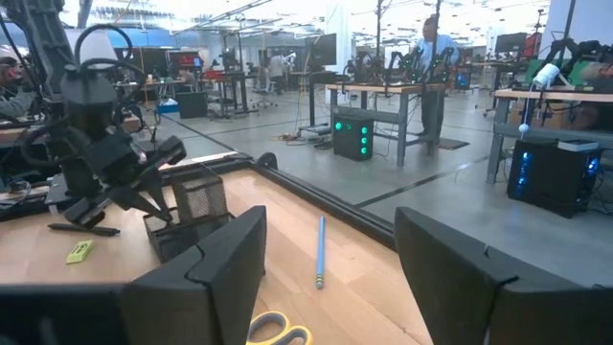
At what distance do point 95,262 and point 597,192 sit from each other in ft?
10.736

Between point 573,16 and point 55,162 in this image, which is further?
point 573,16

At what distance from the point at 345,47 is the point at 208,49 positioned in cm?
228.5

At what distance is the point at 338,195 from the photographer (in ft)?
8.886

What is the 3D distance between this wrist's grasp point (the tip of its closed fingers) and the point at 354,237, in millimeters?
385

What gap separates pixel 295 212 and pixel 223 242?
49.8cm

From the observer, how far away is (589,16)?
2.769 metres

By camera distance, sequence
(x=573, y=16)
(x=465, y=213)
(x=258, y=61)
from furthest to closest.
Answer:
(x=258, y=61)
(x=573, y=16)
(x=465, y=213)

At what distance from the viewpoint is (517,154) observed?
98.90 inches

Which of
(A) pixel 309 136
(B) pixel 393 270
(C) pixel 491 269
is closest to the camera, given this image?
(C) pixel 491 269

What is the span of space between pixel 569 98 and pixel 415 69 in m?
1.423

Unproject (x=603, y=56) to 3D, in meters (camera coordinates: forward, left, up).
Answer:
(2.238, -2.173, 0.843)

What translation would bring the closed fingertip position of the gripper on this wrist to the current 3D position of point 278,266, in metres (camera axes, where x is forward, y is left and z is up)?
(0.308, 0.047, -0.109)

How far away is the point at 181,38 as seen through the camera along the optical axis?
4722mm

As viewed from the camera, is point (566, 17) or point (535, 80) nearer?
point (535, 80)

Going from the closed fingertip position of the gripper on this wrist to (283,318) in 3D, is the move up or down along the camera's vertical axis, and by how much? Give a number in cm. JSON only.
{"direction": "down", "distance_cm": 13.2}

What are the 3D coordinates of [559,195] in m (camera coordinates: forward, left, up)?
(2.266, -1.882, -0.169)

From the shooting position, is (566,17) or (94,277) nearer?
(94,277)

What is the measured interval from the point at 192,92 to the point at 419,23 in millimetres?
3564

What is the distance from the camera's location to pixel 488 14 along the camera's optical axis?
4431mm

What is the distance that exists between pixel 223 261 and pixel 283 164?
138.86 inches

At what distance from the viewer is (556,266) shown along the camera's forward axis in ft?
5.610

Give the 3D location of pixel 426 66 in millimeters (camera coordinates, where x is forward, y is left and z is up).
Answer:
(3299, -1299, 1128)

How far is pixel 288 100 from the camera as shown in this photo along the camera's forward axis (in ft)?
17.331

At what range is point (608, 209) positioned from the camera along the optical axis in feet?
7.517

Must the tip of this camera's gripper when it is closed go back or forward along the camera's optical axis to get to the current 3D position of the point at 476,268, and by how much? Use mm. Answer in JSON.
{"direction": "back", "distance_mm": 43}

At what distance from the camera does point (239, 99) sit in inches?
207.87
